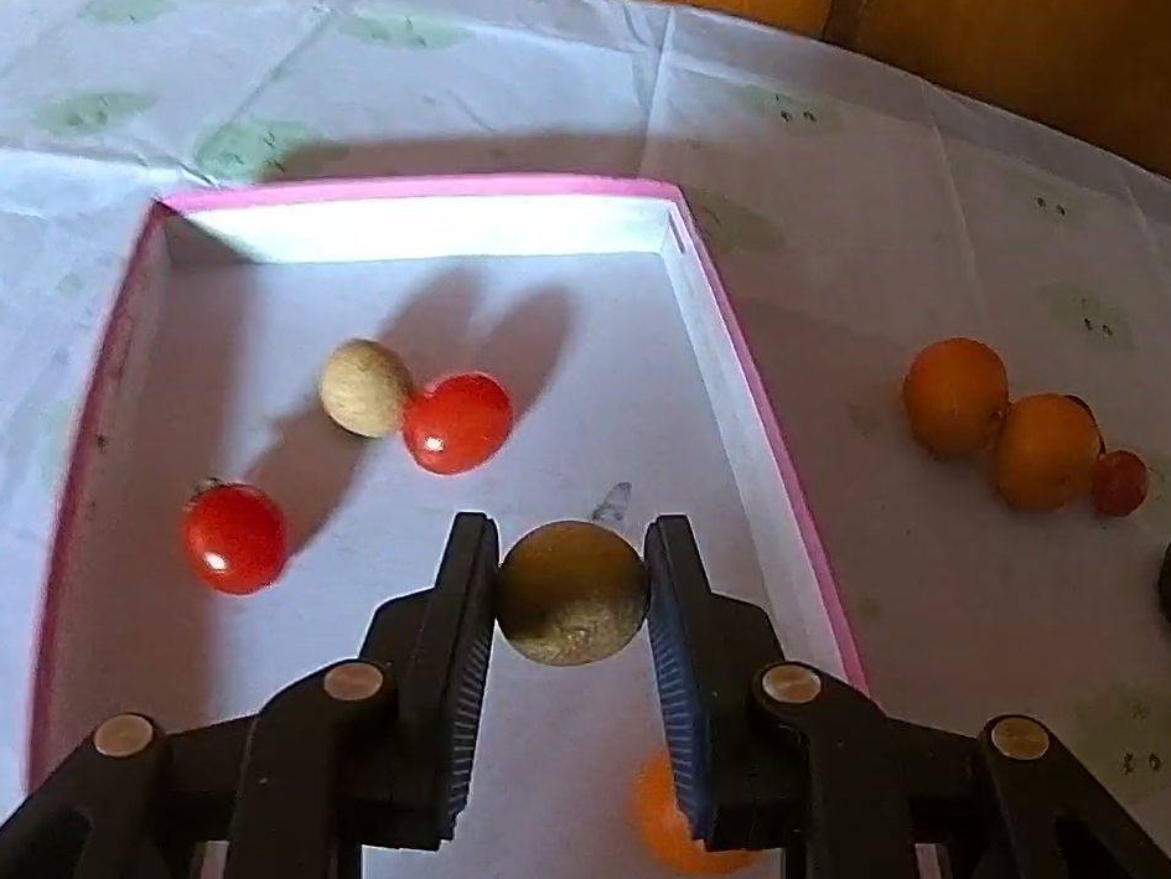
Imagine the robot picked up the pink-rimmed white tray at (703, 288) and placed it at the small brown round fruit at (573, 590). Would it have moved the object closer to the camera or farther from the camera? Answer in JSON.
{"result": "closer"}
To bring the tan fruit at (364, 386) to the pink-rimmed white tray at (703, 288), should the robot move it toward the left or the right side of the image? Answer in JSON.
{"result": "right"}
From the camera's viewpoint, does the small brown round fruit at (573, 590) sit closer or farther than the tan fruit at (364, 386)? Answer in JSON.
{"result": "closer"}
Looking at the frame, which way is the tan fruit at (364, 386) from the small brown round fruit at (573, 590), up or down? Answer in JSON.
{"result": "up"}
Would the tan fruit at (364, 386) turn out narrow enough for fingers spreading to 0.013 m? Answer in JSON.
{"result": false}
